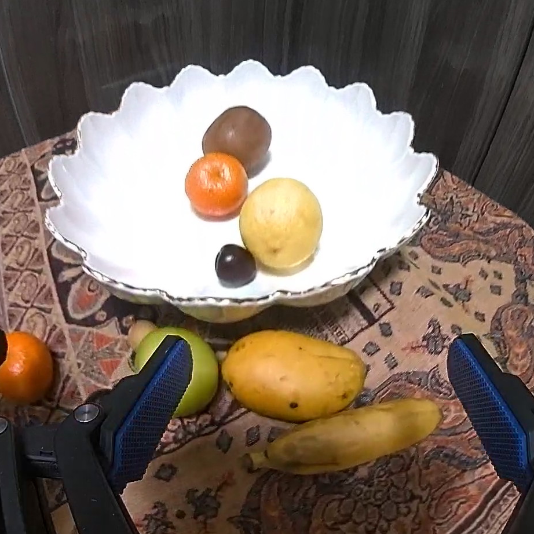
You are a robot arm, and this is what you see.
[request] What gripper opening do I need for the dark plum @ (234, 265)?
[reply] 2.5 centimeters
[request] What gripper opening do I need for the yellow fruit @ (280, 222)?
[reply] 5.1 centimeters
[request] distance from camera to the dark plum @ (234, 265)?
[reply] 21.4 centimeters
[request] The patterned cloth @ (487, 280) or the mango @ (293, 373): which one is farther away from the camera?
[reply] the patterned cloth
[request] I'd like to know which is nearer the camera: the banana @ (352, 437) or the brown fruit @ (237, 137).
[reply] the banana
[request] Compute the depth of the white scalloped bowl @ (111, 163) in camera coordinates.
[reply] 26.1 centimeters
